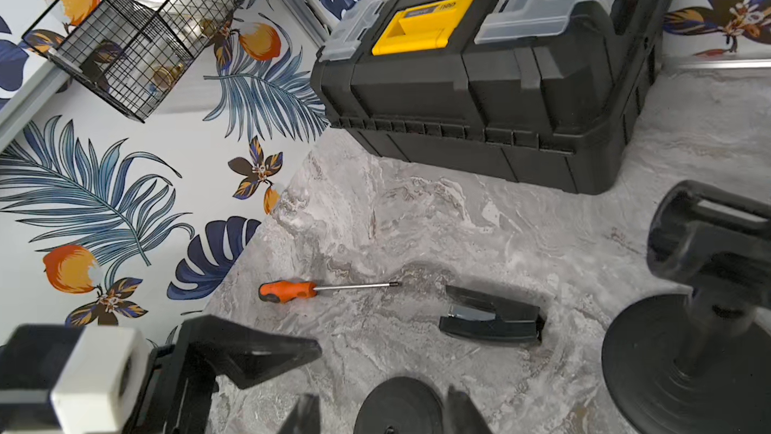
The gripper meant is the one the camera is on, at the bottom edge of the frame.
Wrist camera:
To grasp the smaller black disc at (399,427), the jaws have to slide right.
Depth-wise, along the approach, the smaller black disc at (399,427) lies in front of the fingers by 17.5 centimeters.
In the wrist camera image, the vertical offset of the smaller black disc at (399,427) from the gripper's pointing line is 26.3 centimeters down.
